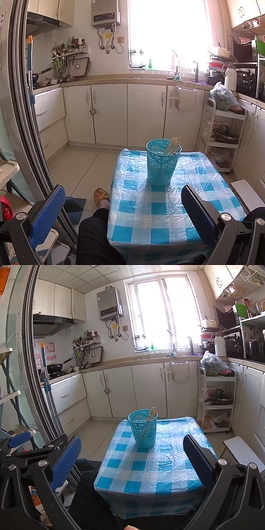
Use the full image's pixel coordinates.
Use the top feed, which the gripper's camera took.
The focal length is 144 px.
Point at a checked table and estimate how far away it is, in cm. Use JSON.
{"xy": [146, 213], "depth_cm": 43.3}
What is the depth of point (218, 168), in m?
1.13
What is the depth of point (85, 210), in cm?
91.5
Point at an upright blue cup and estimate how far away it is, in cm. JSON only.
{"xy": [161, 162], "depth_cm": 48.2}
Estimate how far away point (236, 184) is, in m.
0.69
